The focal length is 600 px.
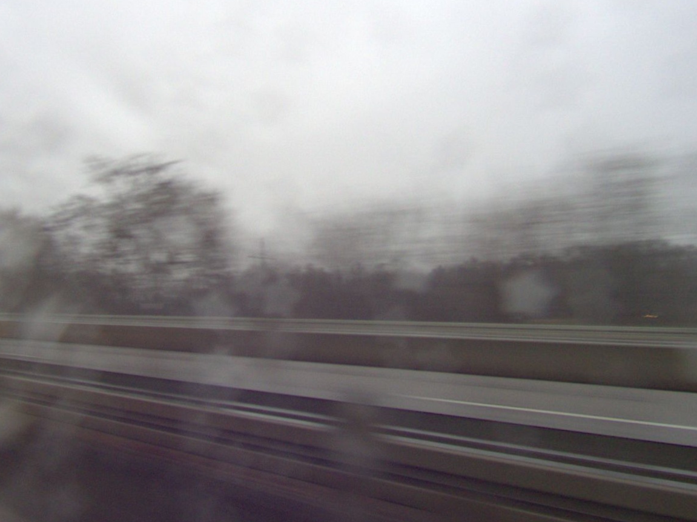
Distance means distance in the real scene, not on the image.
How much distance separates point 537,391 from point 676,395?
523mm

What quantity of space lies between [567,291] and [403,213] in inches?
274

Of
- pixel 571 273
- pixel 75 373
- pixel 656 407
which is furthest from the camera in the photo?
pixel 571 273

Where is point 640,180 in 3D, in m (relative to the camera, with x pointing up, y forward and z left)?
(2.37, 20.38, -8.83)

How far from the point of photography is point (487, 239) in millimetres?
22507

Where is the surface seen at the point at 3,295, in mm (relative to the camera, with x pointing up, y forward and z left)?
(-2269, 39169, 24117)

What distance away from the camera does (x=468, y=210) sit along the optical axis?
21271mm

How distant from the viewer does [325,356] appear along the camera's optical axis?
3487mm

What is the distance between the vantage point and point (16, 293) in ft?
133

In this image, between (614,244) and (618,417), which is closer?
(618,417)

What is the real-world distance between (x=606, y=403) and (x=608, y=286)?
1979 cm

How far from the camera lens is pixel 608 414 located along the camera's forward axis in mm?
2839

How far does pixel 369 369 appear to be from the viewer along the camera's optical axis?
3.31 meters

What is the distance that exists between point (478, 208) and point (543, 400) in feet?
65.9

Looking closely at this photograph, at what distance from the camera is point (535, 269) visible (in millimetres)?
20201

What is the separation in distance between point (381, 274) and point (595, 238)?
24.9ft

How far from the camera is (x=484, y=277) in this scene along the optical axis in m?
22.6

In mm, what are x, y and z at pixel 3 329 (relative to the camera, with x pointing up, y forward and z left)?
(-3827, 32159, 19788)

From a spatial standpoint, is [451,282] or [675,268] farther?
[451,282]

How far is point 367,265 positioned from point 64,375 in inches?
514

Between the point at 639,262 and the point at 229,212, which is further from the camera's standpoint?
the point at 229,212

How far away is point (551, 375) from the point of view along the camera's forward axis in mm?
2810

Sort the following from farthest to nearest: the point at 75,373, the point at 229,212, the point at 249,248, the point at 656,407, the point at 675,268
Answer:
the point at 229,212, the point at 249,248, the point at 675,268, the point at 75,373, the point at 656,407
